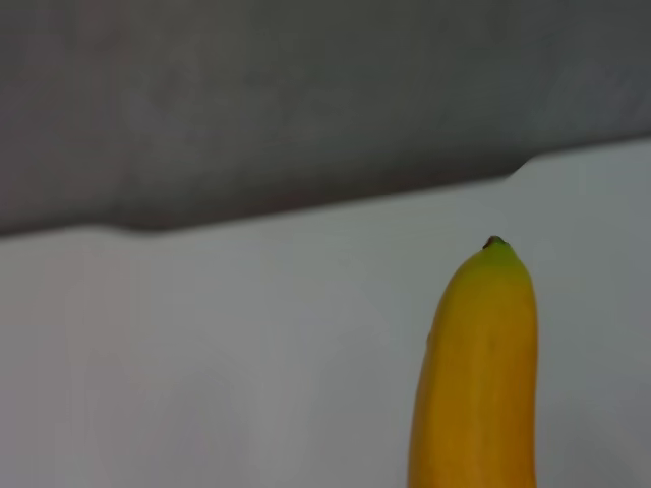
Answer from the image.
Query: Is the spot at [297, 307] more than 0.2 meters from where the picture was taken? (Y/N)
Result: Y.
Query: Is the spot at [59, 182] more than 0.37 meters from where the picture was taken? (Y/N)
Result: Y.
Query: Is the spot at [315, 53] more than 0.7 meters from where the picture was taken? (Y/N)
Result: N.
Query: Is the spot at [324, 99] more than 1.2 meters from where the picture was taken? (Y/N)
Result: N.
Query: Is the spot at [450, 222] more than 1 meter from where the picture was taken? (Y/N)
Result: N.
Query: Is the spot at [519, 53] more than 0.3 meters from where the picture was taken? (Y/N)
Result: Y.
